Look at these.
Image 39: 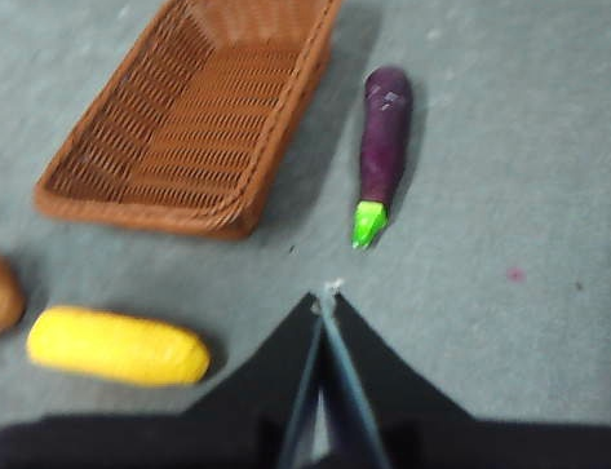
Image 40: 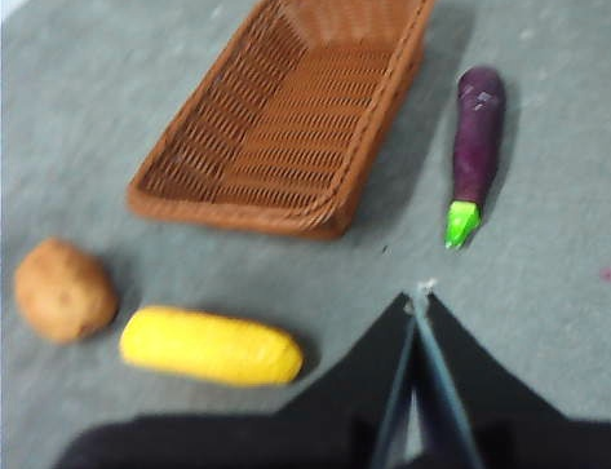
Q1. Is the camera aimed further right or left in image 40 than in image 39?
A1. Left.

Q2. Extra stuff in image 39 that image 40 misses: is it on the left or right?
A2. Right.

